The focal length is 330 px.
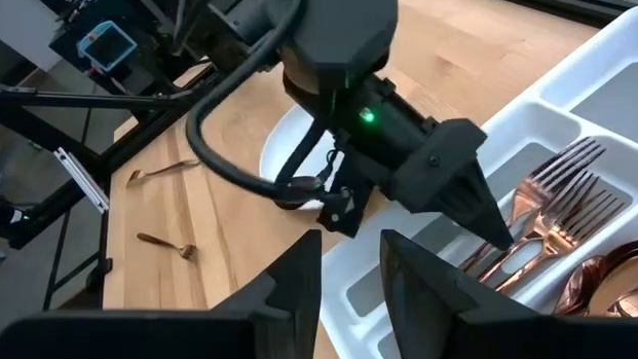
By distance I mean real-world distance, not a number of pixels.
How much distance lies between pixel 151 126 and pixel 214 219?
1.174 feet

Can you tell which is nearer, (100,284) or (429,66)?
(429,66)

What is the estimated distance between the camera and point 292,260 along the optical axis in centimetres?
7.9

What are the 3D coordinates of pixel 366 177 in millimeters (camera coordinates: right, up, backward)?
(34, 1, -237)

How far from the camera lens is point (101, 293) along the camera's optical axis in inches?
20.37

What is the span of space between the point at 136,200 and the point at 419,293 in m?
0.656

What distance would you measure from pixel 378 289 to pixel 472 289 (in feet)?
0.835

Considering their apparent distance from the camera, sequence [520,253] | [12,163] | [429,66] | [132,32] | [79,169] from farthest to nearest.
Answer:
[12,163] > [132,32] > [79,169] > [429,66] > [520,253]

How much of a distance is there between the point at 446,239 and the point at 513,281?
63mm

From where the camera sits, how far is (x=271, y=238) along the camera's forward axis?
1.336ft

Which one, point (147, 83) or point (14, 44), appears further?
point (14, 44)

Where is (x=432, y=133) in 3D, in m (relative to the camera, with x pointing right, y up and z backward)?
(0.074, 0.030, -0.217)

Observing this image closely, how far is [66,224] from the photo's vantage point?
2.764 m

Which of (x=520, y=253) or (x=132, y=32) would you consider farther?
(x=132, y=32)

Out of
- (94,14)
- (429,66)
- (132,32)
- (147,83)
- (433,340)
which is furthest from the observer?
(147,83)

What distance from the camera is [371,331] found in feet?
0.934

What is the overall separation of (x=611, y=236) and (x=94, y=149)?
0.847 metres

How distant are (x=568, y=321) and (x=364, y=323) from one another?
281mm

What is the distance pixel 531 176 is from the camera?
0.268m

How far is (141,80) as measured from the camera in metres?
2.700

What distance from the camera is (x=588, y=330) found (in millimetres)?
34

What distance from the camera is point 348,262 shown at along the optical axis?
31.1cm

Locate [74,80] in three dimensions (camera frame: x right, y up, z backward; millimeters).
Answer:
(-2705, 1091, -3657)
